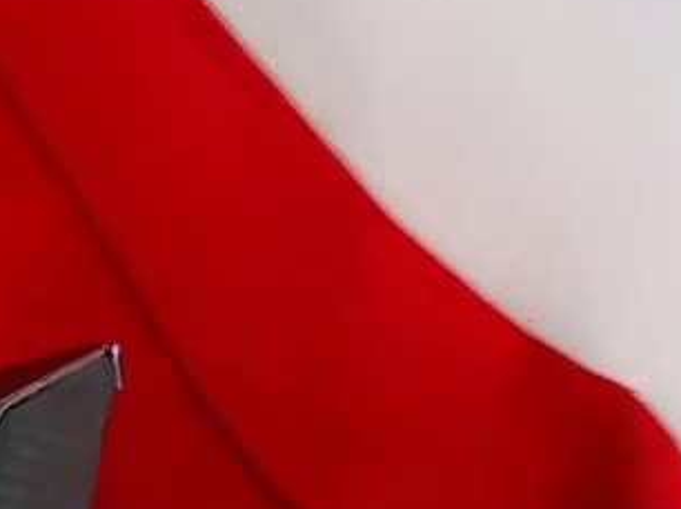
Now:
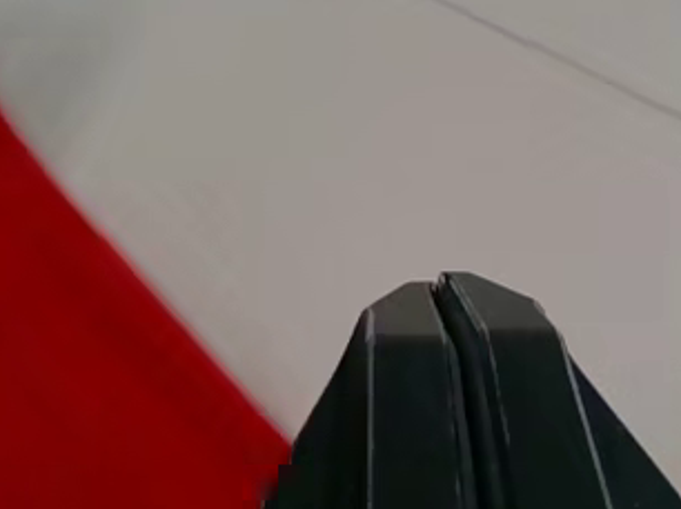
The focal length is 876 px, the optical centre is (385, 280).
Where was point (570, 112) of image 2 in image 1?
out of view
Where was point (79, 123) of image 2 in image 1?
out of view
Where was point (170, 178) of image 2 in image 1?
out of view
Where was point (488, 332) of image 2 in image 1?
on the gripper
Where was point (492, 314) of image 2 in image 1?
on the gripper
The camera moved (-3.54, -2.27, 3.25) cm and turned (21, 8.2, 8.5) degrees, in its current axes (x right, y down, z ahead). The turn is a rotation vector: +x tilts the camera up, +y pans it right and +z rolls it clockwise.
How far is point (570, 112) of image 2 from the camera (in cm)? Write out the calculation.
Same point in image 1: out of view, so can't triangulate
Depth by eye ≈ 30.9 cm
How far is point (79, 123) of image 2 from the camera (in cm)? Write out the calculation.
Same point in image 1: out of view, so can't triangulate
Depth by eye ≈ 29.0 cm
